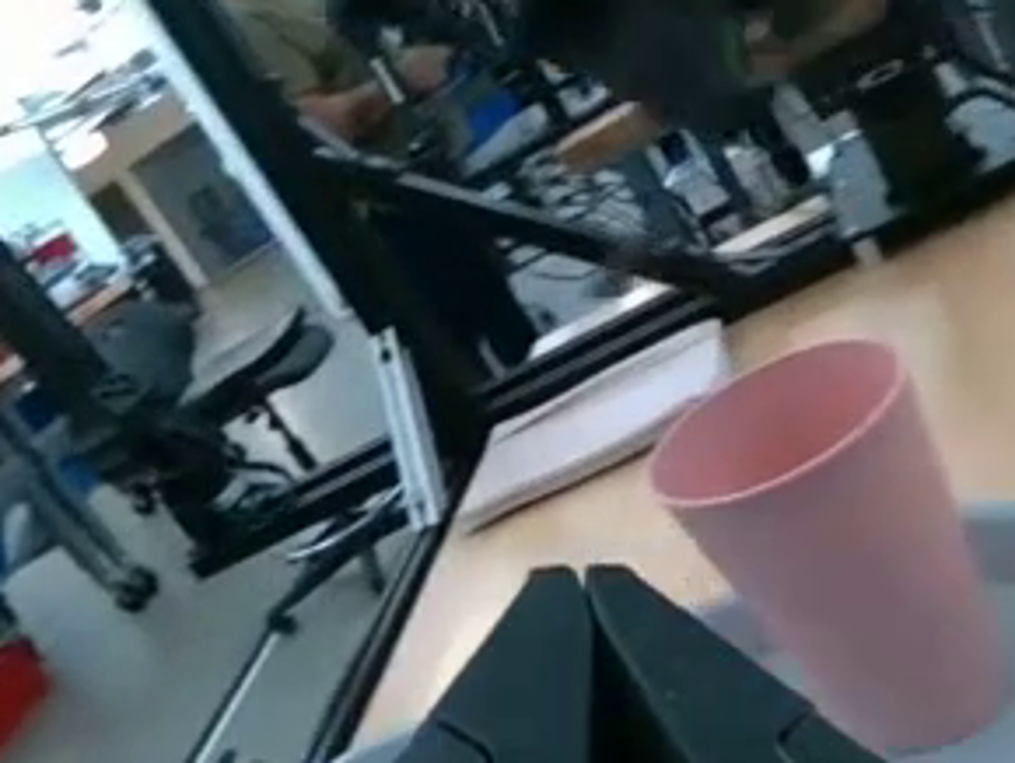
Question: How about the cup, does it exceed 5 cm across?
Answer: Yes.

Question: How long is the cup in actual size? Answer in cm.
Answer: Around 12.3 cm.

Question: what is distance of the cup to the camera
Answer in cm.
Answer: Around 29.3 cm.

